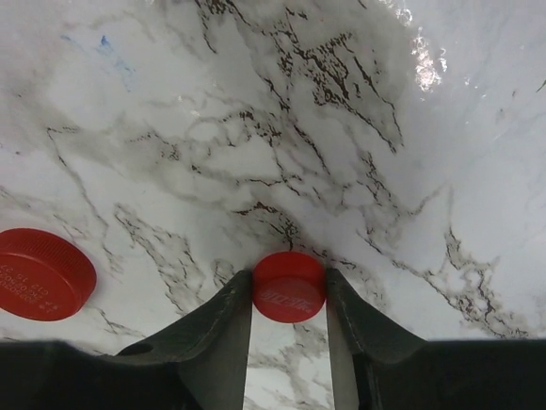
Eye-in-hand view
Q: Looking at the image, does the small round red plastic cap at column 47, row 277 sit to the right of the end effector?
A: no
